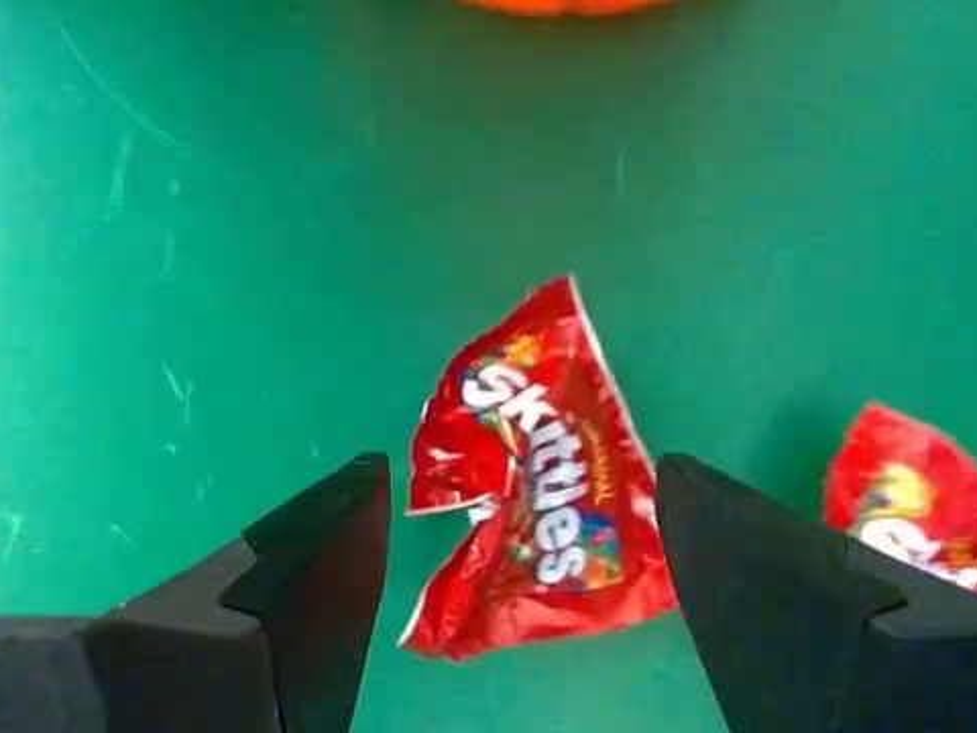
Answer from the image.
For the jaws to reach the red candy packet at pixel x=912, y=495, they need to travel 0.08 m to the right, 0.02 m down and 0.03 m forward.
